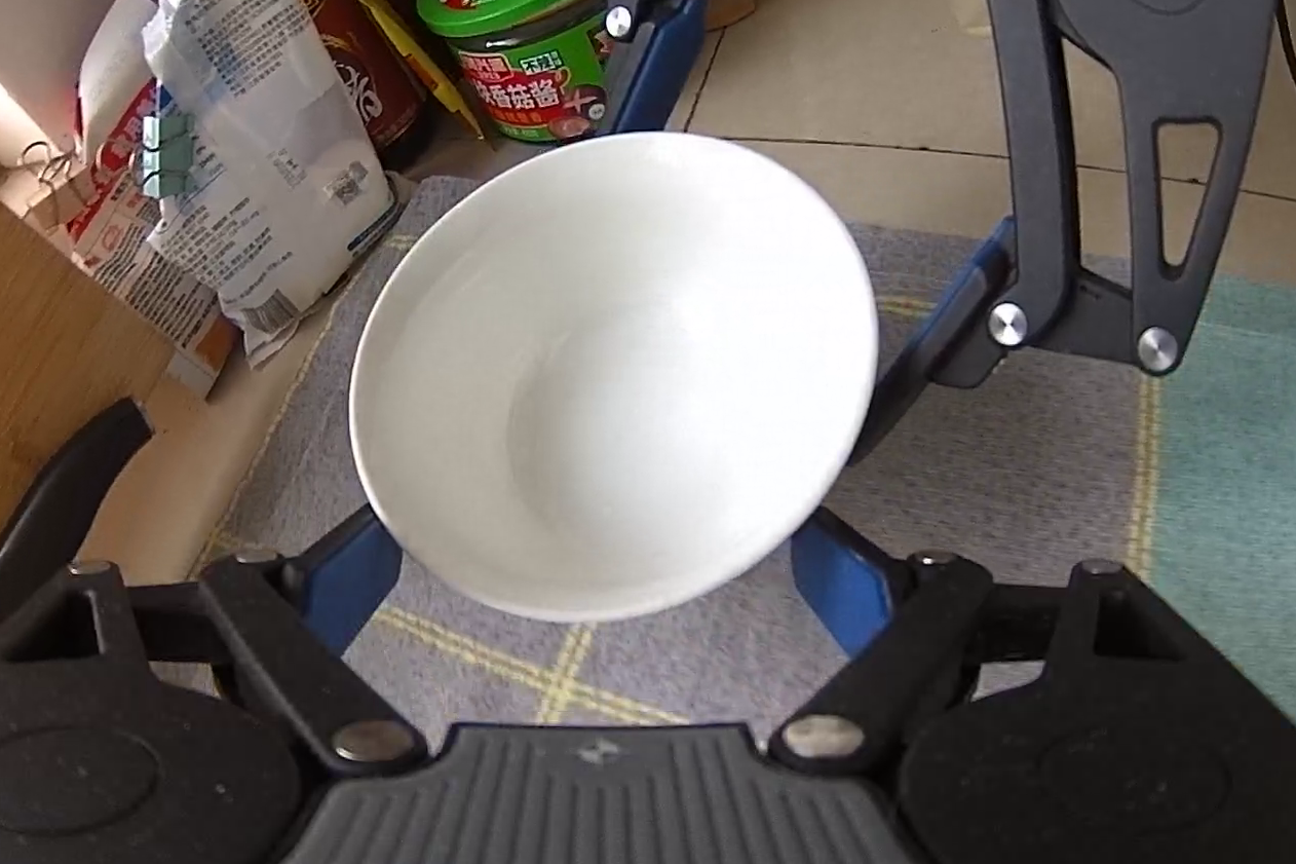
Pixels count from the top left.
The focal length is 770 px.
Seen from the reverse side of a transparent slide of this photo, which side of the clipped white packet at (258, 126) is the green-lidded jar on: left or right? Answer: left
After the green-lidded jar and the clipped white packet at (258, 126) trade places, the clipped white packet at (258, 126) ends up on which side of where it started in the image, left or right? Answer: right
